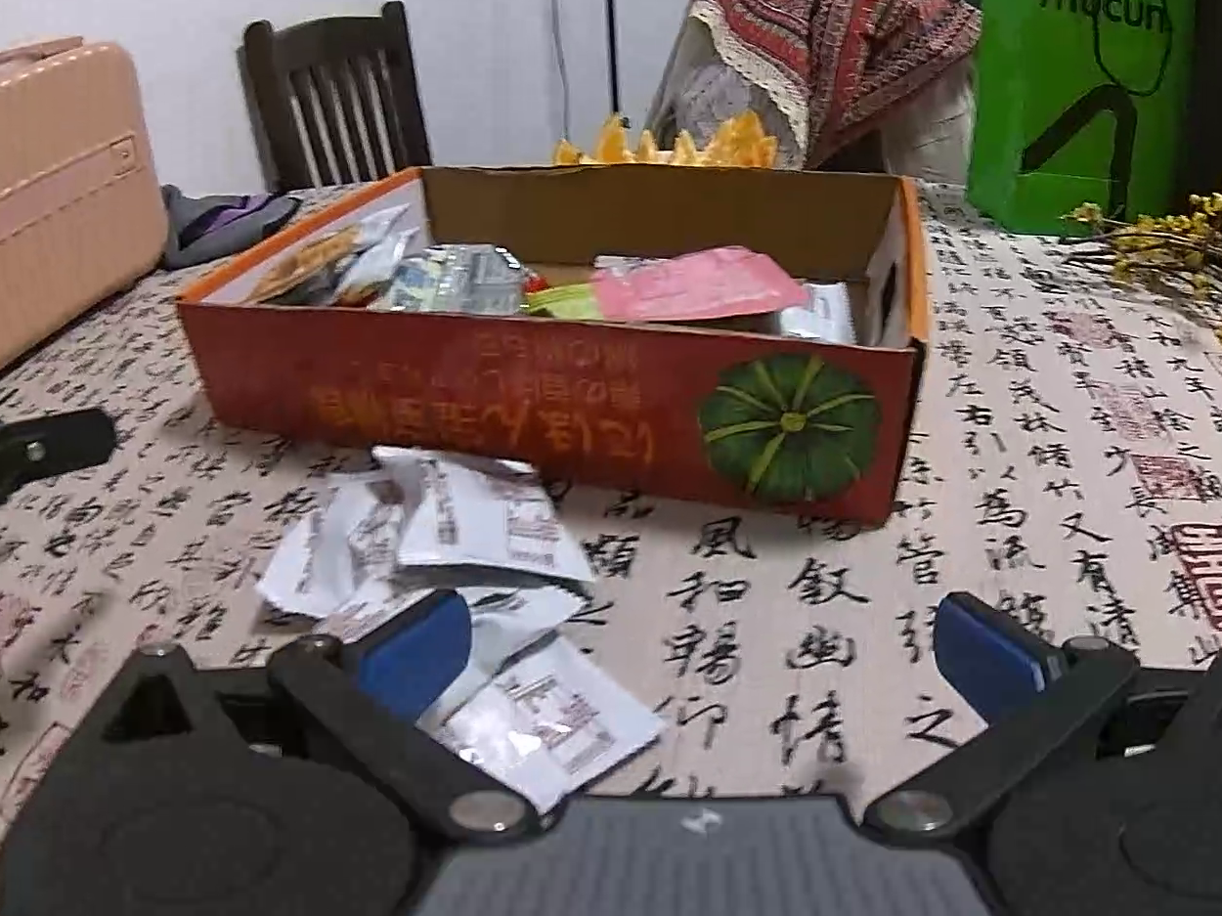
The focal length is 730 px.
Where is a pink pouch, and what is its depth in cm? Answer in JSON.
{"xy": [711, 283], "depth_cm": 26.2}
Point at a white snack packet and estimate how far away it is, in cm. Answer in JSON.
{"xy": [553, 723], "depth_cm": 17.9}
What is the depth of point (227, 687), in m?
0.075
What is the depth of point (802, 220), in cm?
41.7
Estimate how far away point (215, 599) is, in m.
0.215
